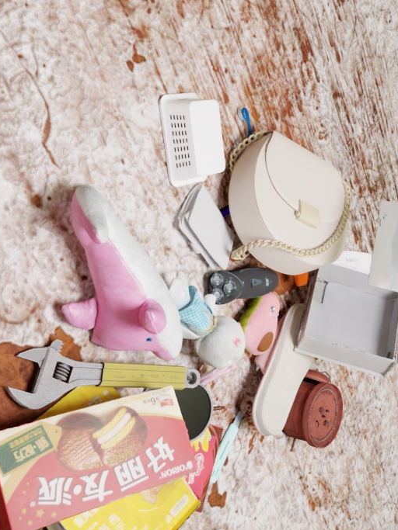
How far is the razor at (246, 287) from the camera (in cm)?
112.1
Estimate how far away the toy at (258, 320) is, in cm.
117.2
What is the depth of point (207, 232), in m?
1.06
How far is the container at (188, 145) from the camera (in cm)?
102.0
